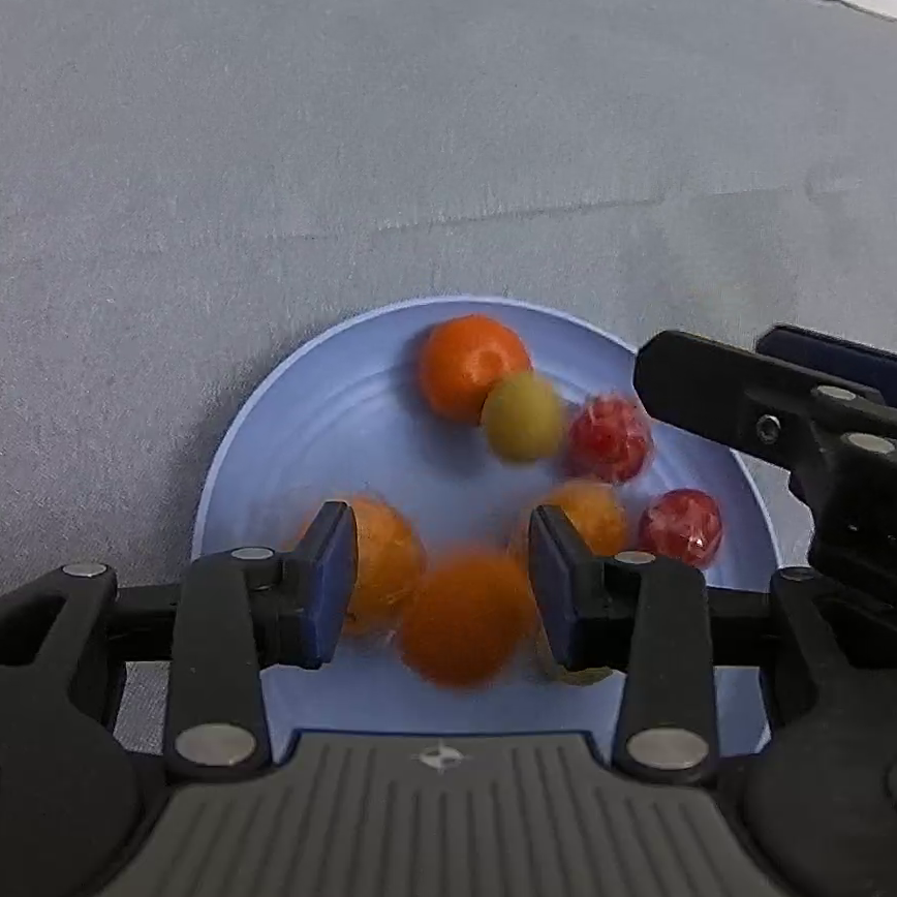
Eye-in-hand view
The light blue plate at 340,422, compared to the yellow fruit at 523,418, appears on the left side in the image.
From the light blue plate at 340,422, the spot where the orange fruit at 471,351 is lies, in the camera's frame, 43 millimeters to the right, 23 millimeters up and 4 millimeters forward.
